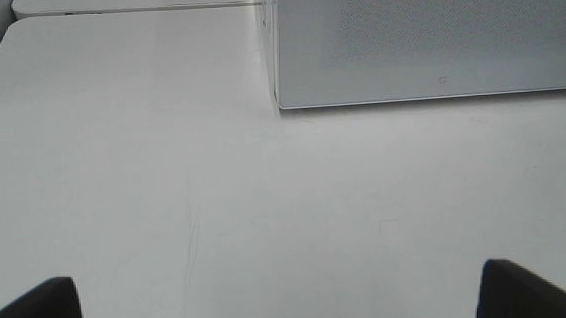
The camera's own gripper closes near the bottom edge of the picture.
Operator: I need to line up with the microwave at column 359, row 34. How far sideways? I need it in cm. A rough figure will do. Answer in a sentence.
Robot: The left-right offset of the microwave at column 359, row 34 with respect to the end effector is 8 centimetres to the right.
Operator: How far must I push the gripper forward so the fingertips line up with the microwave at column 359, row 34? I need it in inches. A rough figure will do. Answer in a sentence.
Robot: Depth-wise, along the approach, the microwave at column 359, row 34 lies in front of the fingers by 15 inches.
